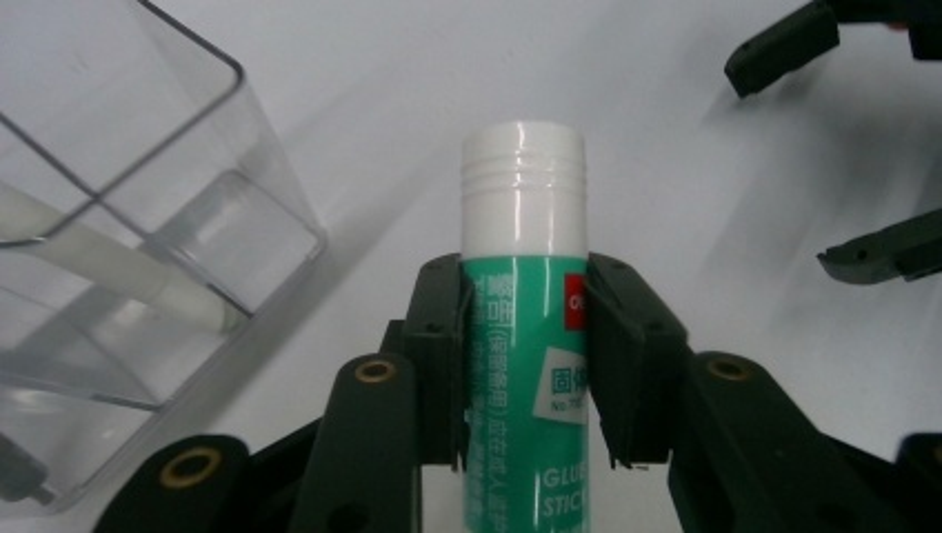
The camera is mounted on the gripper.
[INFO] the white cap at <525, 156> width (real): 2.1 cm
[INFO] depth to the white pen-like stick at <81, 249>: 10.3 cm
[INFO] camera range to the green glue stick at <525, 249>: 7.8 cm
